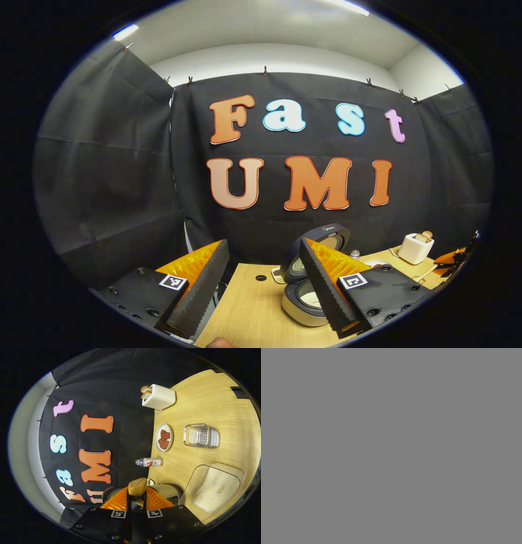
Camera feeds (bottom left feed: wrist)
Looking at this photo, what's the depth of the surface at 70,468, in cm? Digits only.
68.5
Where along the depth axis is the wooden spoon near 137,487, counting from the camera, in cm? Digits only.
10.5
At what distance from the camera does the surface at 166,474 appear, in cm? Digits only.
51.1
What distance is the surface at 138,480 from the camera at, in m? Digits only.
0.118
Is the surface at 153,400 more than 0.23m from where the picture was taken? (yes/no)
Yes
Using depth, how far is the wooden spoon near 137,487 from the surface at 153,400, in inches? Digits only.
18.9
